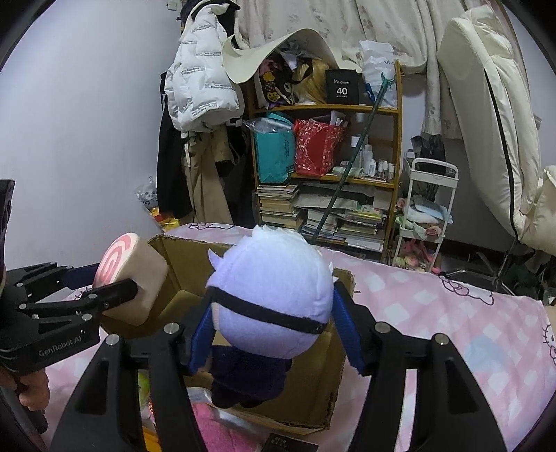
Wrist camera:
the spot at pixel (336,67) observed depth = 73 cm
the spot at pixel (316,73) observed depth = 75 cm
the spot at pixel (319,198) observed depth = 102 cm
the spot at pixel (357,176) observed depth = 89 cm
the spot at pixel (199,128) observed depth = 87 cm
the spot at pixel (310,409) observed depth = 16 cm
